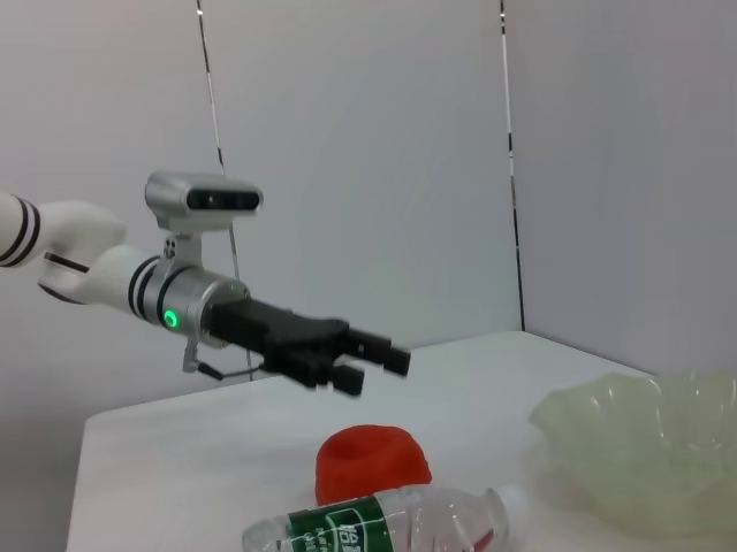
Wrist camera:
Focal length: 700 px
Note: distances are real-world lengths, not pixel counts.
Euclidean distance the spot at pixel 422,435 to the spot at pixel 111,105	0.524 m
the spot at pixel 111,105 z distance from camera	0.823 m
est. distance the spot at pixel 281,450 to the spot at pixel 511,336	0.441 m
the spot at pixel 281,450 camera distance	0.670 m
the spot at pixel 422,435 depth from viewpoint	0.670 m
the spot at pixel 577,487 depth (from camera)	0.537 m
